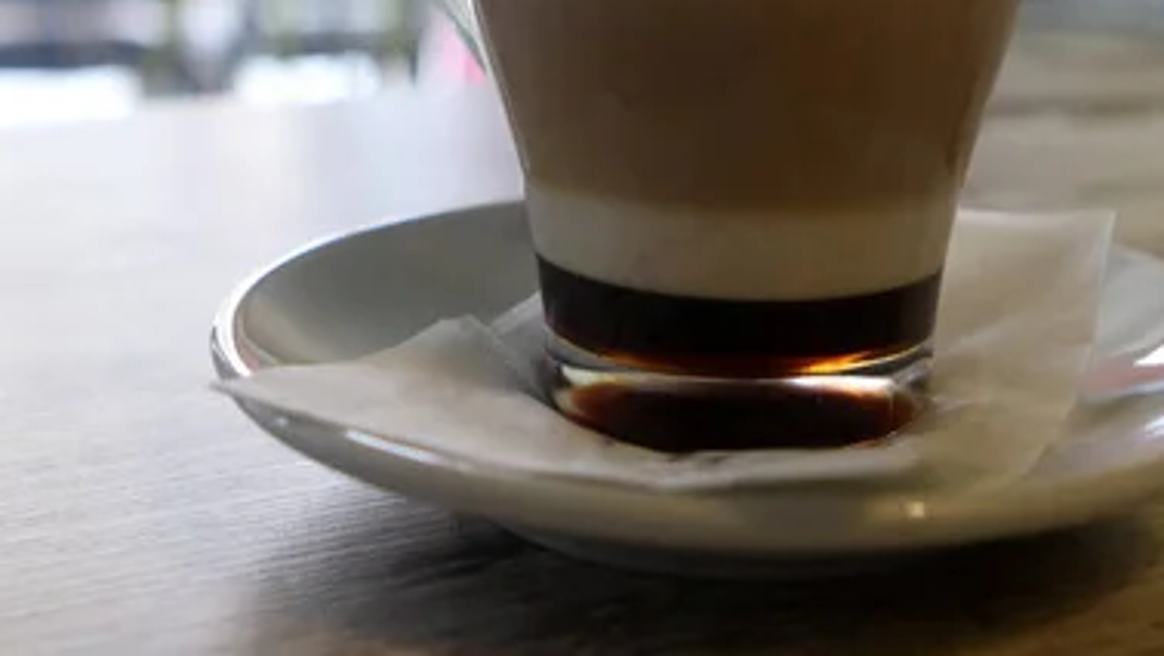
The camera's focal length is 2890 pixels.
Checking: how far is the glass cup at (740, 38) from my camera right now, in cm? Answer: 35.5 centimeters
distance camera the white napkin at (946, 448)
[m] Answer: 0.351 meters
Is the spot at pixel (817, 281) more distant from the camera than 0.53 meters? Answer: No
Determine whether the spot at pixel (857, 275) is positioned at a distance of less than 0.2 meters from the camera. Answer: No
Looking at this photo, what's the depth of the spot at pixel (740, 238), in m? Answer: 0.363 meters
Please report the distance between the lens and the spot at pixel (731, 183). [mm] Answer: 362 millimeters
